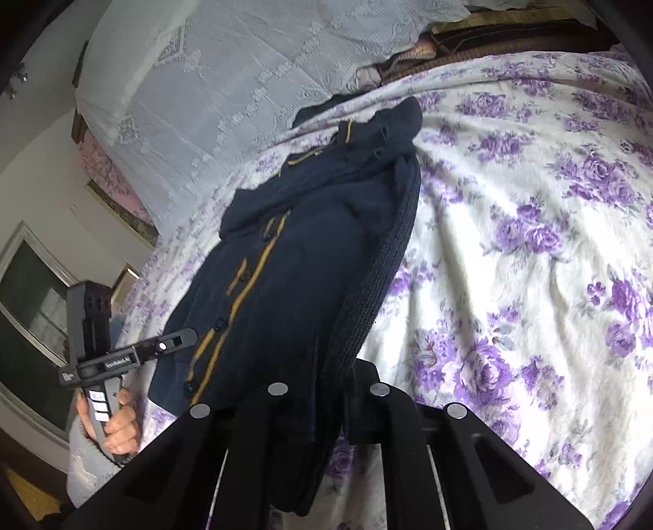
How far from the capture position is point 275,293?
0.194 metres

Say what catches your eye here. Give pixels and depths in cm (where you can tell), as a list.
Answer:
- cardigan (302, 261): 20.2 cm
- lace cover (204, 81)
- window (33, 301)

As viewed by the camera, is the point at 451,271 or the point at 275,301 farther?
the point at 275,301

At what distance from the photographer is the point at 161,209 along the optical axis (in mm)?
953

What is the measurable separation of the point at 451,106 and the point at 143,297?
2.790ft

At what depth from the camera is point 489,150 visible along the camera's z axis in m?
0.158

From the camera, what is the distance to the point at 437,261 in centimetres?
13.5

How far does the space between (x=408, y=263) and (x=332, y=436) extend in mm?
105

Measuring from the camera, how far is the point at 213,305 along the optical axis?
24.2 centimetres

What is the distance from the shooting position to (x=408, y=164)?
203 mm

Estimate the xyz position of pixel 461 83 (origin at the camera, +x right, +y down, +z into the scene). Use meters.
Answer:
(0.177, -0.258, 0.224)

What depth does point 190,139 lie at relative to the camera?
724 mm

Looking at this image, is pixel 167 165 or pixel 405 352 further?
pixel 167 165

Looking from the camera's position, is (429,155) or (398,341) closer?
(398,341)

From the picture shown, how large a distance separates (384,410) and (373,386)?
0.012m

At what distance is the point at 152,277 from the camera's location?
2.279 feet

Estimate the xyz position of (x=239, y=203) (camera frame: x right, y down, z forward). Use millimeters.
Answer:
(-154, -128, 402)

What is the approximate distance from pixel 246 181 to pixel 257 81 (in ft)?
1.155
